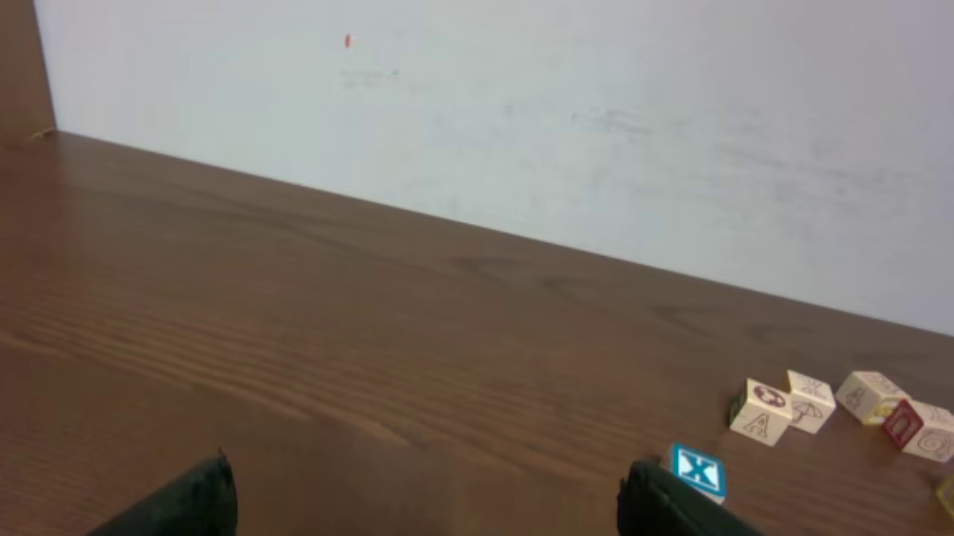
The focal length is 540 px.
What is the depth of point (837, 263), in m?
0.558
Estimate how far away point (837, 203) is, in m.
0.530
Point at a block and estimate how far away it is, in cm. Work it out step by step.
Location: (761, 411)
Opposite edges: (751, 436), (771, 387)
Size in the image = sqrt((771 - 751)**2 + (436 - 387)**2) = 53 px
Real size ~ 3.7 cm
Distance from the camera = focal length * real size / size in the image = 540 * 3.7 / 53 = 37.7 cm
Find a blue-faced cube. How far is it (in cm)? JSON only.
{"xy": [692, 464], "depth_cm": 30.5}
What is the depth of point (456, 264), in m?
0.531
